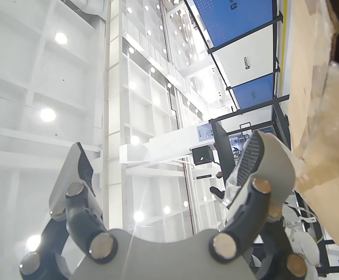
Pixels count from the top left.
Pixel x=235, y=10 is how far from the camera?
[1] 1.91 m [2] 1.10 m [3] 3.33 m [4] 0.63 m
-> [1] 1.91 m
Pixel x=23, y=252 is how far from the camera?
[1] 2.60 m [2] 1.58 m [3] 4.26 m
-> [1] 2.60 m
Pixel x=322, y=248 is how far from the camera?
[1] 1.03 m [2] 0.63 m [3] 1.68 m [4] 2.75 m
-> [2] 0.63 m
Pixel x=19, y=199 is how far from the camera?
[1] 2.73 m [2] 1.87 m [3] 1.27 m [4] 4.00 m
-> [1] 2.73 m
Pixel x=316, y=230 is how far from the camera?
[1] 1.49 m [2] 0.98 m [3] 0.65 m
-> [3] 0.65 m
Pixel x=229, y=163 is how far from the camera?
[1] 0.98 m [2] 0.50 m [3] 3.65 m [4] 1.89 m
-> [1] 0.98 m
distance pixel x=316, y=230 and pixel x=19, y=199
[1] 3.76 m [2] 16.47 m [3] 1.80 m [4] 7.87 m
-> [1] 3.76 m
